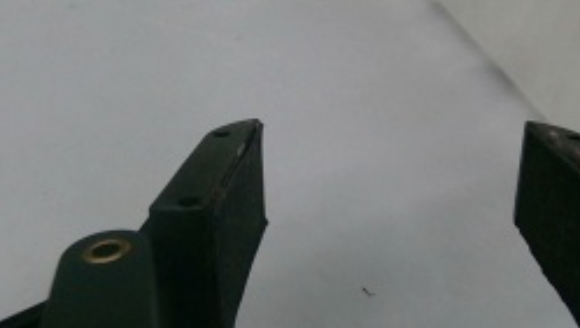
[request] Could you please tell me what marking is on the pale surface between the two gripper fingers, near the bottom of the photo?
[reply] A tiny dark squiggle
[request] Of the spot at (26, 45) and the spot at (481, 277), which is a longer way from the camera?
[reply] spot at (26, 45)
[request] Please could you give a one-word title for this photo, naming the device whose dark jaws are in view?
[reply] Gripper
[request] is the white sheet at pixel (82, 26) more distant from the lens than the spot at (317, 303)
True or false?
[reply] True.
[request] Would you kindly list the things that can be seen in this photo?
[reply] Two dark gripper fingers, a pale surface and a small dark speck are in view.
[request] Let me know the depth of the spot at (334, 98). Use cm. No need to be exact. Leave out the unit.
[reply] 19
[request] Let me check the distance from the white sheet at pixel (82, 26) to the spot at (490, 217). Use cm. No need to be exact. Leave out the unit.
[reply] 18
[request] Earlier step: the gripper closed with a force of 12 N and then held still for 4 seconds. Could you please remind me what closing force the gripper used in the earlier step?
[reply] The gripper closed with a force of 12 N.
